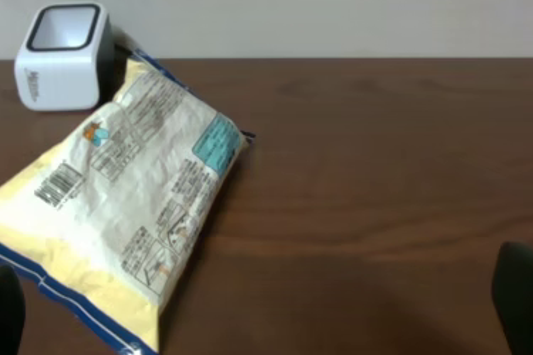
Question: Left or right of the gripper: the packet?
Answer: left

Question: Give me the depth of the packet. Answer in inches.
Answer: 10.1

